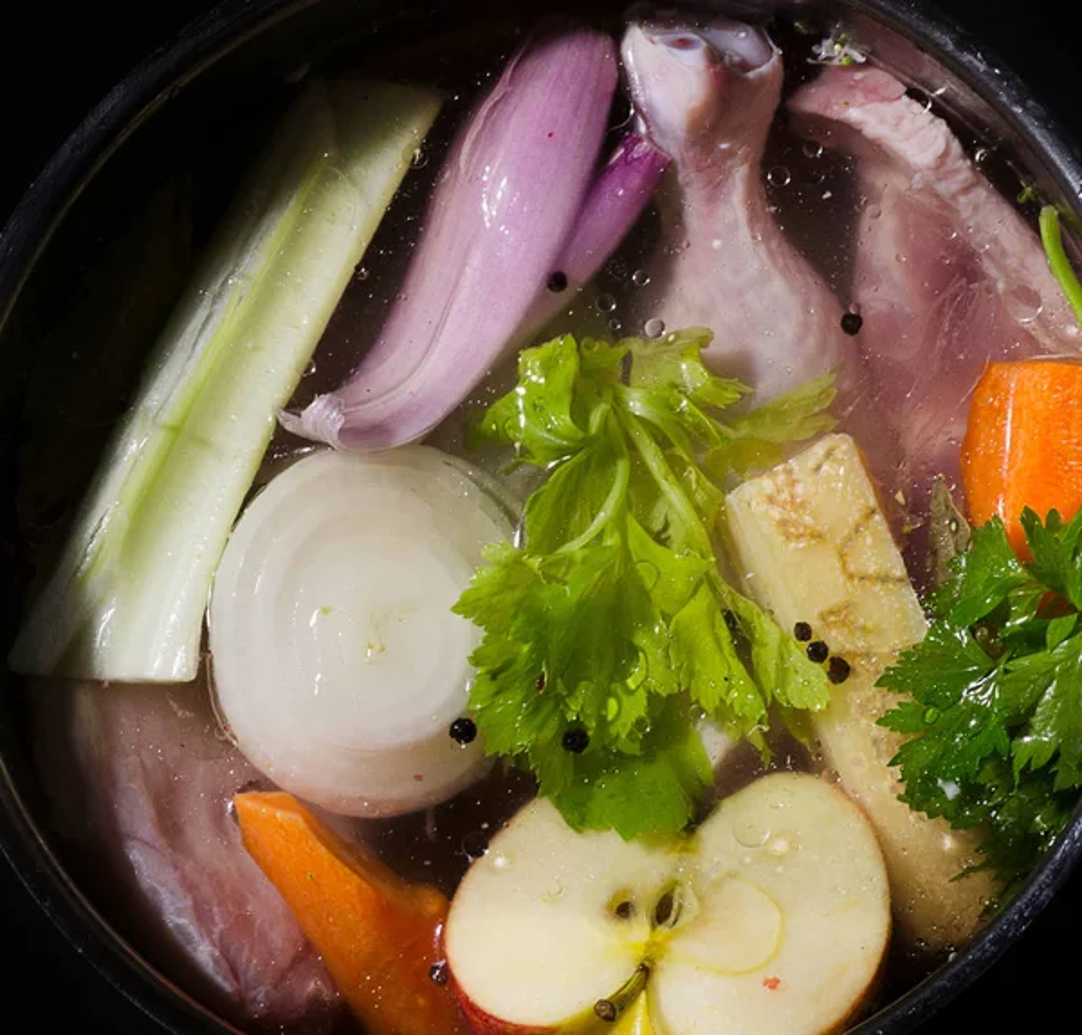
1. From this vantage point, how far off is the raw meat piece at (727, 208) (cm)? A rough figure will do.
around 39 cm
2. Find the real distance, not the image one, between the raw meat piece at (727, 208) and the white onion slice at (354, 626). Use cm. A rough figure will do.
around 11 cm
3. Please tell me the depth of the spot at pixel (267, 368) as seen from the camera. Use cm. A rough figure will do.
around 38 cm
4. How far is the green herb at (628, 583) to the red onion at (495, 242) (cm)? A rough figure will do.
around 7 cm
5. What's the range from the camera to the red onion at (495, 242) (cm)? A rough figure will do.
around 38 cm
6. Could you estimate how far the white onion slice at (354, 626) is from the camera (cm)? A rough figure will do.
around 37 cm
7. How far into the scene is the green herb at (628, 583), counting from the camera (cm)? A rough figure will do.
around 36 cm
